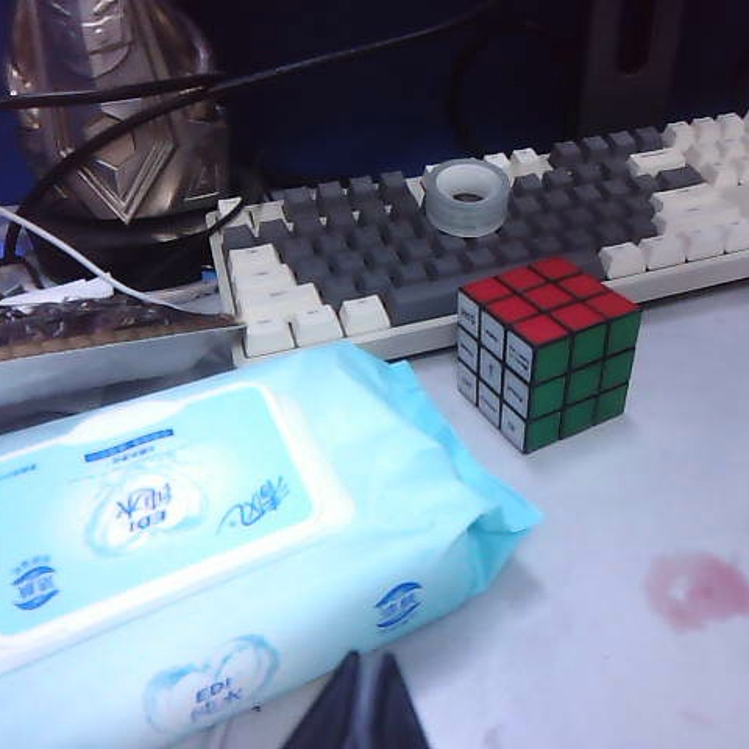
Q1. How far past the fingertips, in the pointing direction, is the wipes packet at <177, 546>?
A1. 3.4 inches.

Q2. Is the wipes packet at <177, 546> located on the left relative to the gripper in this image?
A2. Yes.

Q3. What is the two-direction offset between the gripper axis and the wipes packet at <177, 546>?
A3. Left by 2.6 inches / down by 2.4 inches.

